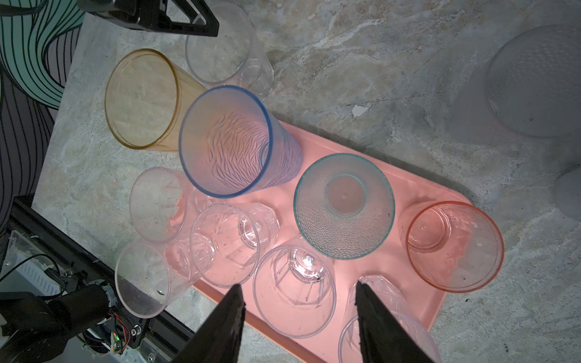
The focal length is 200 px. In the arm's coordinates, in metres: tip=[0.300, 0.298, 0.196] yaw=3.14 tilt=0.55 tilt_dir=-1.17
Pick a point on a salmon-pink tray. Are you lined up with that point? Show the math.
Salmon-pink tray: at (409, 188)
Where the gripper would land: (318, 249)
Offset right in the image ≈ 0.098 m
Offset up in the image ≈ 0.046 m
Image right, in the arm's axes = (cos(yaw), sin(yaw)) = (cos(3.14), sin(3.14)) = (-1.000, 0.002)
Image up, in the arm's axes = (-sin(yaw), cos(yaw)) = (-0.002, -1.000)
Move = offset right * image right + offset up * image up = 0.098 * (-1.000, 0.002) + 0.046 * (-0.002, -1.000) = (-0.098, -0.046) m
Goal = tip + move = (0.300, 0.298) + (-0.098, -0.046) = (0.202, 0.252) m
Length of the move = sqrt((-0.098)^2 + (-0.046)^2) = 0.108 m
Lined up (within 0.02 m)? 0.108 >= 0.02, so no
